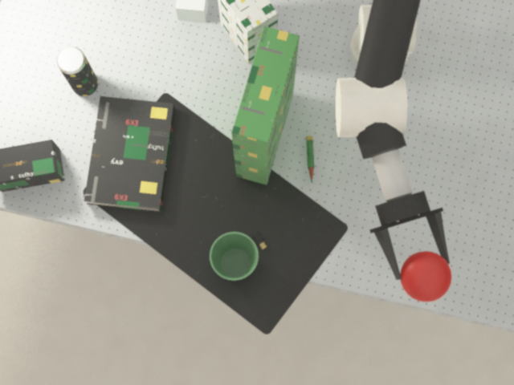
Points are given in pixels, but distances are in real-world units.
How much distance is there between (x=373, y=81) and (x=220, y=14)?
51.1 cm

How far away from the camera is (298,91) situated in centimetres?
170.3

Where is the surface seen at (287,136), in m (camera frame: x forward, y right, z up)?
(1.683, 0.058, 0.108)

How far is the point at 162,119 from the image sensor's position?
5.452ft

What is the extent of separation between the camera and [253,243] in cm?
154.5

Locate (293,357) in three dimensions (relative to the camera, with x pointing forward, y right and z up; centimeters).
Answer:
(225.6, 9.5, -42.7)

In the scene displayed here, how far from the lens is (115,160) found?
5.397ft

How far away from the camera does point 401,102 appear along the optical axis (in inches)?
49.53

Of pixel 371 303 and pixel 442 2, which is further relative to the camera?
pixel 371 303

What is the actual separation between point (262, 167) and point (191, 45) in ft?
1.115

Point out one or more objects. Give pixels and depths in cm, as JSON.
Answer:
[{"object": "marker", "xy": [310, 156], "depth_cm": 166.2}]

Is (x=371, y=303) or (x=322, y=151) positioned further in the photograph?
(x=371, y=303)

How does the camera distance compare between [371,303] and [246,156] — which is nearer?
[246,156]

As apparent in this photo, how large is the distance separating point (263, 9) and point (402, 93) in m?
0.413

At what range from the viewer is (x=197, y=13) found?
1.692m

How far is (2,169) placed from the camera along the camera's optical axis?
160.0cm

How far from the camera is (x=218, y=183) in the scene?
1664 millimetres

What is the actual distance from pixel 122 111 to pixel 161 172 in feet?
0.470
